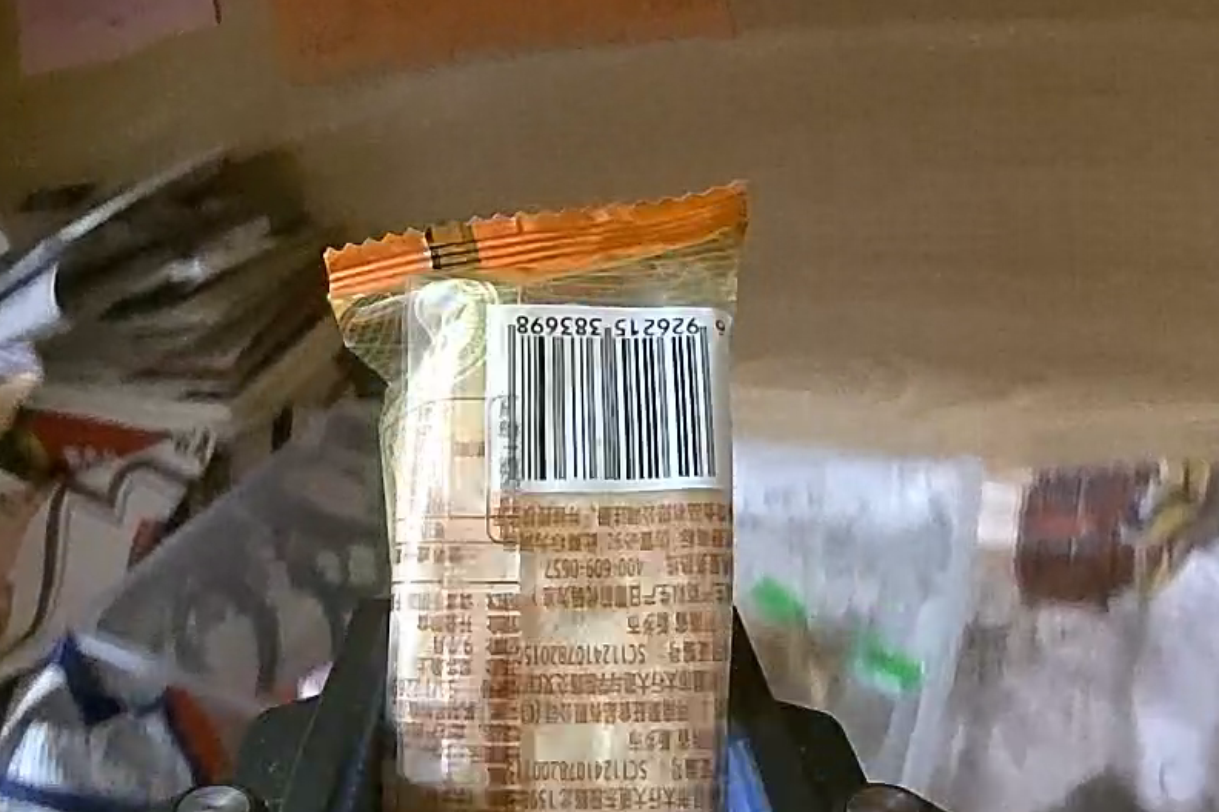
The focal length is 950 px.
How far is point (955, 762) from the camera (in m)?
0.266
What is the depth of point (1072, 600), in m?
0.323
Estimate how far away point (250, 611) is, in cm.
34.0
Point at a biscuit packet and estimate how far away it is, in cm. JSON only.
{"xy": [551, 357], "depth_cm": 10.5}
